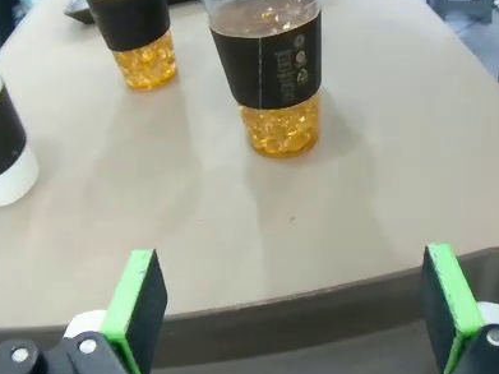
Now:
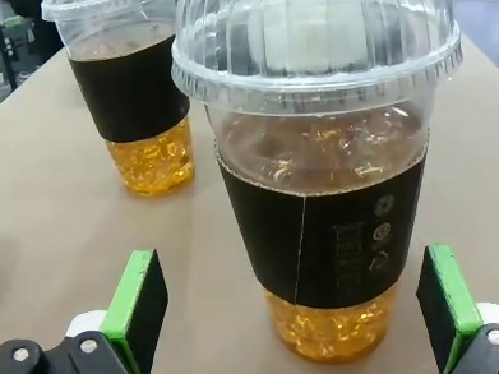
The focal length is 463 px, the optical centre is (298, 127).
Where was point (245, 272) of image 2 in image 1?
[225, 120]
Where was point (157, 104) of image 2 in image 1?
[149, 21]
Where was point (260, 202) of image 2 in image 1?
[237, 46]
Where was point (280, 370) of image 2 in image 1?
[256, 168]
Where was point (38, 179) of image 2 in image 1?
[56, 97]
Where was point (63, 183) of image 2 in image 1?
[77, 95]
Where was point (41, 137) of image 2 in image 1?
[46, 69]
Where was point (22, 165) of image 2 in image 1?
[38, 91]
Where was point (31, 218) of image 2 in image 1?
[60, 122]
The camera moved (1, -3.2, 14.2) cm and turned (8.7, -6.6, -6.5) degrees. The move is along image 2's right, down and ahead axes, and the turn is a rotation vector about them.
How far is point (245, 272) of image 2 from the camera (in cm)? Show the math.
Same point in image 1: (225, 120)
Lens distortion: too large to triangulate
Depth by eye ≈ 25.0 cm
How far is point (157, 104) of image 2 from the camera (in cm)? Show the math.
Same point in image 1: (149, 21)
Lens distortion: too large to triangulate
Depth by eye ≈ 28.4 cm
